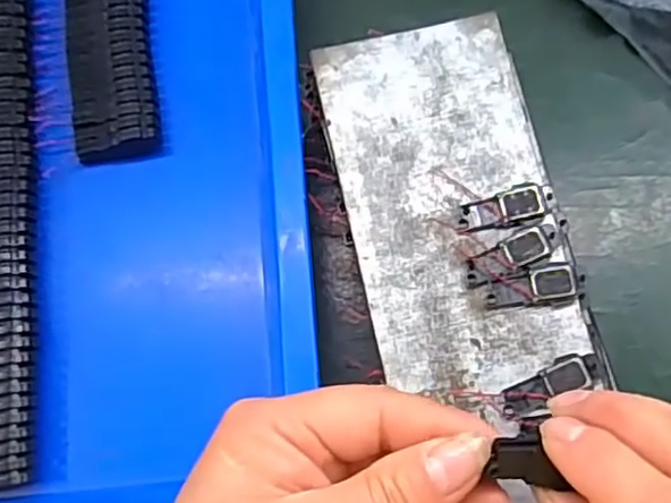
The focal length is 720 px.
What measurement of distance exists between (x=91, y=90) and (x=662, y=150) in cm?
26.8

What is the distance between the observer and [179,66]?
1.203 feet

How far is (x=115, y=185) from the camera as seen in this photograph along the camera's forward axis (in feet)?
1.16

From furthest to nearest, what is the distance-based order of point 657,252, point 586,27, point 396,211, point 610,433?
point 586,27 → point 657,252 → point 396,211 → point 610,433

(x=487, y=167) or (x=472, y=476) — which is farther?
(x=487, y=167)

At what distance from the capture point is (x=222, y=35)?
36.7cm

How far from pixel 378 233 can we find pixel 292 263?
36mm

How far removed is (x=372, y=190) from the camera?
29.1 centimetres

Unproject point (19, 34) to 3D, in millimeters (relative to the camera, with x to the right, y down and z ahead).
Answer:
(-146, -100, 364)

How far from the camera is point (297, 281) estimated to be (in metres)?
0.29

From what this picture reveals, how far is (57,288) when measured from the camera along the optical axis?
33.9 cm

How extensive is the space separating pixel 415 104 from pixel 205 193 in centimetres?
11.3

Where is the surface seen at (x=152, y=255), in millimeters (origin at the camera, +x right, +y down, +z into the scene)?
(-83, 3, 343)

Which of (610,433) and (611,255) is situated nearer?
(610,433)

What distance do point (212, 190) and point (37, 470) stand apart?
0.14m

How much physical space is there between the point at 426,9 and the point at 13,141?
20.4cm

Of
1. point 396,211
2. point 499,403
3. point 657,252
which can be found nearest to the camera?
point 499,403

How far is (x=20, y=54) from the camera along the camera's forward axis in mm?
360

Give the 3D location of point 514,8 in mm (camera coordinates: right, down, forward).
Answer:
(90, -121, 362)

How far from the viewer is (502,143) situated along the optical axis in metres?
0.29

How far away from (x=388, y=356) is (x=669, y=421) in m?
0.12

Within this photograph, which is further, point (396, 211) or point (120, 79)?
point (120, 79)

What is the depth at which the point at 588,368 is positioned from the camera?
25.8cm
